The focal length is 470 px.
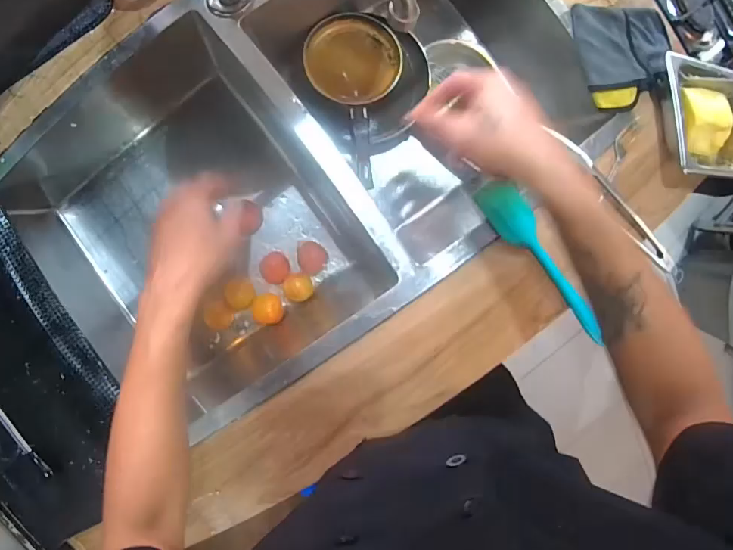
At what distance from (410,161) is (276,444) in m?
0.451

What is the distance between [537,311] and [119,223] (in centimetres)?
63.3

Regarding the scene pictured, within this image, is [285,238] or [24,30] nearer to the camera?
[24,30]

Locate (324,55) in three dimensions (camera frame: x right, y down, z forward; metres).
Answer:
(-0.051, -0.324, 0.631)

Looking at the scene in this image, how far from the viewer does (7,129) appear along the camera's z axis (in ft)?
1.443

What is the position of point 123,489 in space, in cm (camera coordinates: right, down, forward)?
(-21.4, 19.8, 35.0)

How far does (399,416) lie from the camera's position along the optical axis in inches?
21.66

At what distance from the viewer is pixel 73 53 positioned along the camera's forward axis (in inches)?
17.12

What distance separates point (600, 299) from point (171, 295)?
0.380 meters

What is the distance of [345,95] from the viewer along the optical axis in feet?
2.141

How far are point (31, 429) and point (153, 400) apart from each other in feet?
0.987

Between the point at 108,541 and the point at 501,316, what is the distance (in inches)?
19.32

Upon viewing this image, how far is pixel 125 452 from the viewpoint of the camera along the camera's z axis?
36.3 cm

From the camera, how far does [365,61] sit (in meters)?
0.649

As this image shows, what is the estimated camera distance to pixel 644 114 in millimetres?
537

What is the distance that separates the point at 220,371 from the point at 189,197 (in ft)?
1.434

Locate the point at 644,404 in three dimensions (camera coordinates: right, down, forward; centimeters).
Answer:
(24.8, 10.8, 34.3)

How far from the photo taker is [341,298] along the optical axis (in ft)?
2.355

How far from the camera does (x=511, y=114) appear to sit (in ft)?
1.158
